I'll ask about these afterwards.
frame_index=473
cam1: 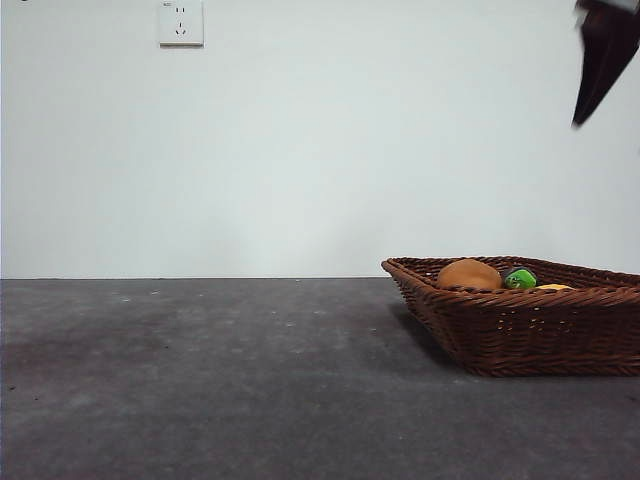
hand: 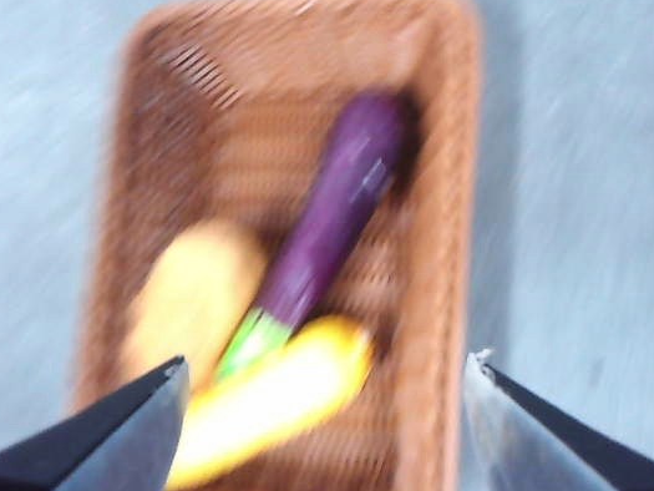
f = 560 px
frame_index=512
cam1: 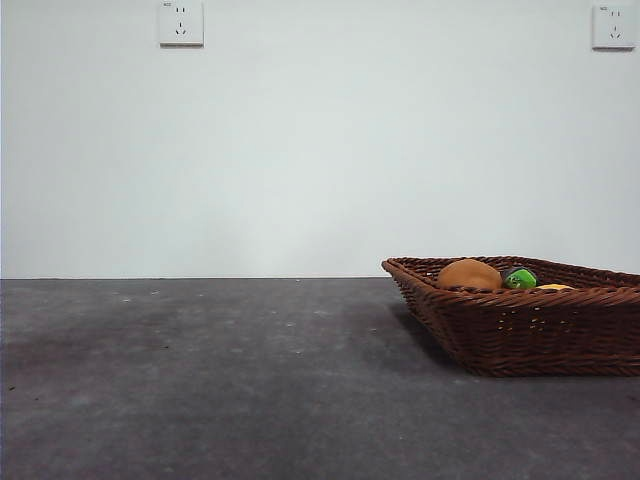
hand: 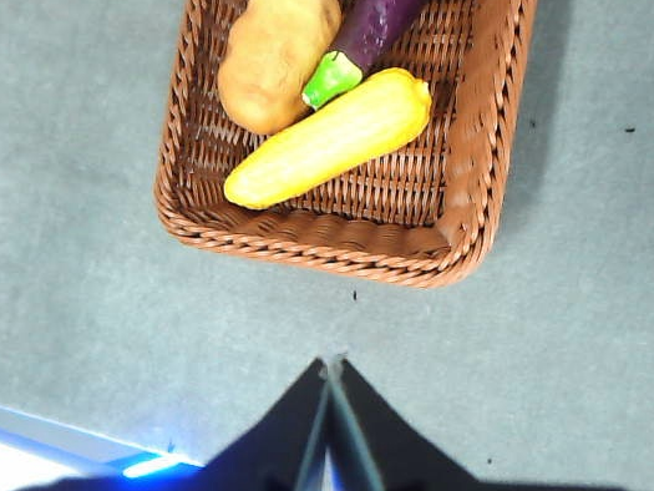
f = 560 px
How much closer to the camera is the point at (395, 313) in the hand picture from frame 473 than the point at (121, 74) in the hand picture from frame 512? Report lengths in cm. 10.7 centimetres
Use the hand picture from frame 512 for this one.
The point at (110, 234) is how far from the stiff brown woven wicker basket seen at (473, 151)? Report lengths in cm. 26.0 centimetres
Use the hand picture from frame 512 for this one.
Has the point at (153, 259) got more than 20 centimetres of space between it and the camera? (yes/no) Yes
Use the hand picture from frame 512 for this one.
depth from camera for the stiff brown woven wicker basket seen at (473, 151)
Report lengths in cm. 29.7 centimetres
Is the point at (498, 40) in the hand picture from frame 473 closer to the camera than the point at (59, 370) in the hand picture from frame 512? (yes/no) Yes
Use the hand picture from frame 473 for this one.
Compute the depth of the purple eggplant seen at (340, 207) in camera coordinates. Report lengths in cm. 27.2 centimetres
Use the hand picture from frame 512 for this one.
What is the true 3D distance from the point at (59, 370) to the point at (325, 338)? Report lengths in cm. 20.0 centimetres
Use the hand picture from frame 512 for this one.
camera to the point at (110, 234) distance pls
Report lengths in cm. 40.6 centimetres
